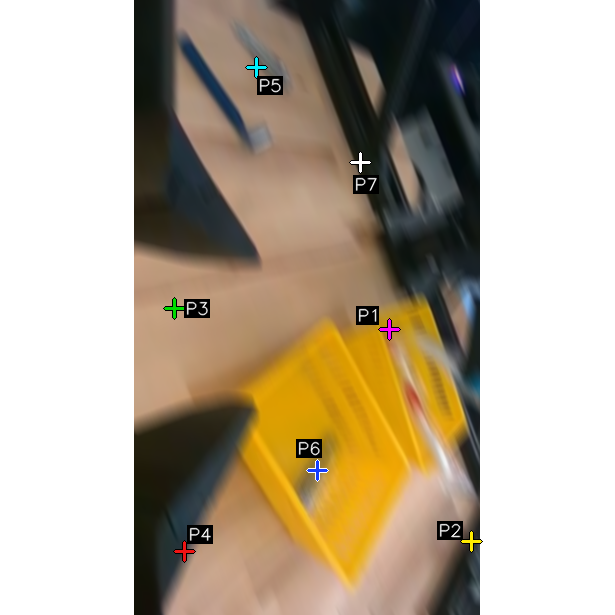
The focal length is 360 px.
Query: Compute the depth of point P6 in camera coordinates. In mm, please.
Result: 306 millimeters.
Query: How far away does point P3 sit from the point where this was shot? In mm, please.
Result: 266 millimeters.
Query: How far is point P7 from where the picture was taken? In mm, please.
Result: 491 millimeters.
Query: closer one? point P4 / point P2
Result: Point P4.
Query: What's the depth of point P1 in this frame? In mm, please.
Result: 394 millimeters.
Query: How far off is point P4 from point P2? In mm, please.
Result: 507 millimeters.
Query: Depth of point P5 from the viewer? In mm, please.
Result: 401 millimeters.
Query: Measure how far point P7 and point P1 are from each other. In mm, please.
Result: 242 millimeters.
